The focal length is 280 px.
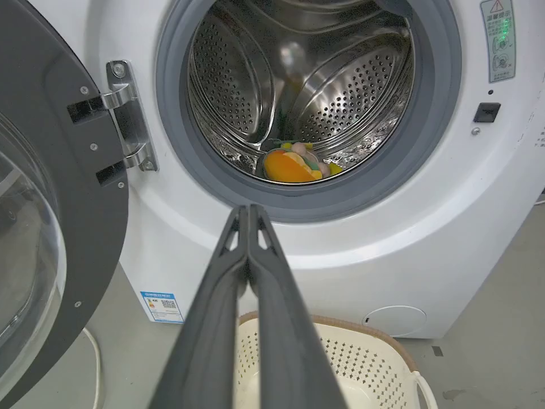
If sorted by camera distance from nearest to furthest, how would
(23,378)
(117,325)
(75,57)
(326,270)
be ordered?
(75,57)
(23,378)
(326,270)
(117,325)

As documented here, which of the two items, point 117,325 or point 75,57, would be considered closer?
point 75,57

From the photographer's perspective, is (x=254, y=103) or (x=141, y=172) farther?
(x=254, y=103)

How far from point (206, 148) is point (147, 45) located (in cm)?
15.1

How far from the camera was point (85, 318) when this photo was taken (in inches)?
13.41

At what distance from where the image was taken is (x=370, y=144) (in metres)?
0.658

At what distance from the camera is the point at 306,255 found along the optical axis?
45.9 cm

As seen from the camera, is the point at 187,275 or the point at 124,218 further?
the point at 187,275

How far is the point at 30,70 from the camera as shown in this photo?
0.213 m

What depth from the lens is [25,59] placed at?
20.8 centimetres

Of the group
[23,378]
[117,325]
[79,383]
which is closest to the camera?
[23,378]

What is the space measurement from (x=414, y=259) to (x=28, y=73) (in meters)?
0.508

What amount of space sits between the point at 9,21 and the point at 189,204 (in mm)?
279

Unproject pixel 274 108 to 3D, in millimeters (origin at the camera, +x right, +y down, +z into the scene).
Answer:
(3, -241, 693)

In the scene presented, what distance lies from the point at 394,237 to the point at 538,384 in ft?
1.460

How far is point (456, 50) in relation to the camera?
0.276 meters

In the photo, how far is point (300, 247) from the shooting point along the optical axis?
0.452 metres

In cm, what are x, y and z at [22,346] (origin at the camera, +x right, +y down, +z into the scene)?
(-21.5, 12.3, 21.9)

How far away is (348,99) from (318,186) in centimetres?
32.9

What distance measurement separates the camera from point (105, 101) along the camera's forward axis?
28.4cm

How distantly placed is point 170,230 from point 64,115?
0.219 metres

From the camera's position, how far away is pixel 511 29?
261mm

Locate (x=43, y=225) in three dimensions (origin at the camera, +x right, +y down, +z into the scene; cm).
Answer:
(-22.6, 2.1, 25.4)
